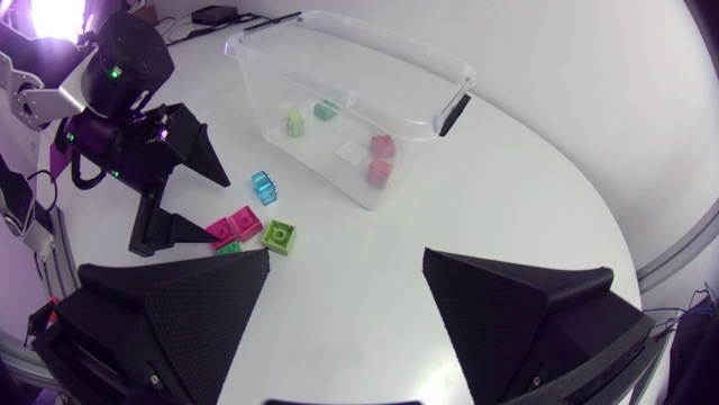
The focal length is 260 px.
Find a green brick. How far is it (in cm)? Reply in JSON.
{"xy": [278, 240], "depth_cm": 28.5}
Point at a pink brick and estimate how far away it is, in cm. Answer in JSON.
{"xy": [245, 223], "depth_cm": 30.1}
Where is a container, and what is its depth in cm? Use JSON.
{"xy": [351, 60], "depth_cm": 37.2}
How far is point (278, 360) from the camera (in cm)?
22.1
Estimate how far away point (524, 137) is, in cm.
50.3
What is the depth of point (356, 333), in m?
0.249
